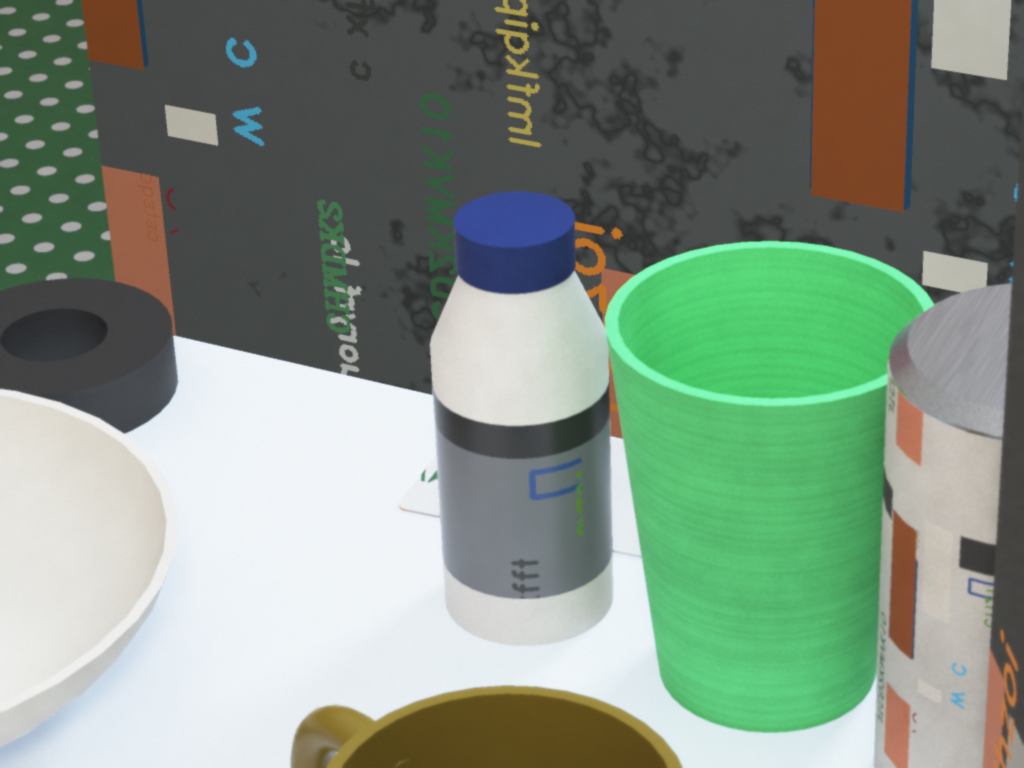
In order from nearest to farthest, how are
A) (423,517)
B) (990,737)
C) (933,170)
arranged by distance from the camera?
(990,737)
(423,517)
(933,170)

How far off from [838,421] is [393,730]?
13.3 centimetres

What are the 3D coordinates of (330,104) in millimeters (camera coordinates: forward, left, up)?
(1252, 79, 122)

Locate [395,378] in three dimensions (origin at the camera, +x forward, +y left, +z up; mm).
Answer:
(1311, 53, 3)

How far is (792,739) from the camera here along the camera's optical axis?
711 millimetres

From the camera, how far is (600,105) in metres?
1.188

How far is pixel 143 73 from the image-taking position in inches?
50.87

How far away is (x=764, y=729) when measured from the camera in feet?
2.340

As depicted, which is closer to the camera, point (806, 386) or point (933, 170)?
point (806, 386)

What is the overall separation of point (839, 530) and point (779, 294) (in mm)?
73

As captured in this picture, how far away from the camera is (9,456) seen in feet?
2.599

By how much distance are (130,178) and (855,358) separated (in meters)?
0.667

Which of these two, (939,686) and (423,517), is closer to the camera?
(939,686)

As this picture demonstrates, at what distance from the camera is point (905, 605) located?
64.8 centimetres

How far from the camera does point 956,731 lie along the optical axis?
2.134 ft

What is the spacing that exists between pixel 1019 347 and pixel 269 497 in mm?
306

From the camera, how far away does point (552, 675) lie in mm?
738

